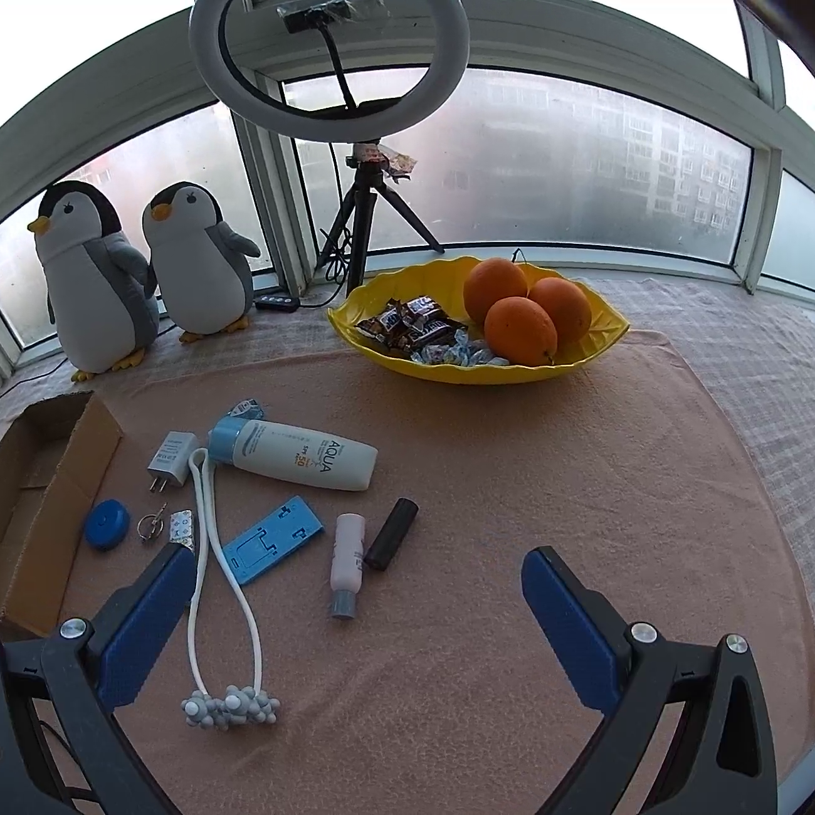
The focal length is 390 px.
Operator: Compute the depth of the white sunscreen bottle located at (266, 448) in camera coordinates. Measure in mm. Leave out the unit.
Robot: 302
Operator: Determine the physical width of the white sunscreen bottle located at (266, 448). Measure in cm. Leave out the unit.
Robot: 4.3
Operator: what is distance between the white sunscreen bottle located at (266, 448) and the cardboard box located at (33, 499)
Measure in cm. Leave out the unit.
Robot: 31.9
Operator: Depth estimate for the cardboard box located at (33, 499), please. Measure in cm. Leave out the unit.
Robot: 33.4
